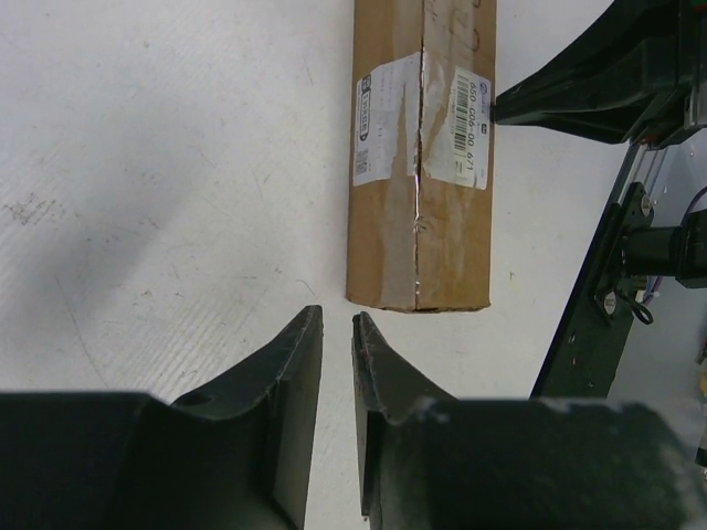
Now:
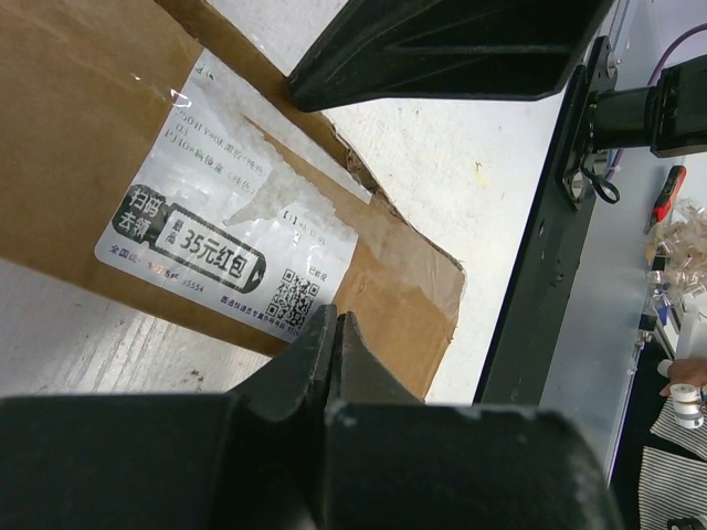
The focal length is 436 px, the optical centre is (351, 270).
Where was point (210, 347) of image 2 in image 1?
hidden
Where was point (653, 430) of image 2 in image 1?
out of view
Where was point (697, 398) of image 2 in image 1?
out of view
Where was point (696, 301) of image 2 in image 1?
out of view
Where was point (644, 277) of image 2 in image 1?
[699, 408]
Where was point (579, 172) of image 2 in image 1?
[612, 292]
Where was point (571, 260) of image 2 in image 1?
[605, 371]
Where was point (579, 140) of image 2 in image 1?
[611, 265]
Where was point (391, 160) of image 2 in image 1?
hidden
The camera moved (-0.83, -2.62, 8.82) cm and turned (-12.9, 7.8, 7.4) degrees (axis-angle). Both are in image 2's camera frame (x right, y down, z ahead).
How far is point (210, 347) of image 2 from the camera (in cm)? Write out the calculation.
Match in image 1: hidden, so can't triangulate
Estimated depth ≈ 20.5 cm
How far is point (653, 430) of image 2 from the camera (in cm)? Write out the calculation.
Match in image 1: out of view, so can't triangulate
Estimated depth ≈ 76.9 cm
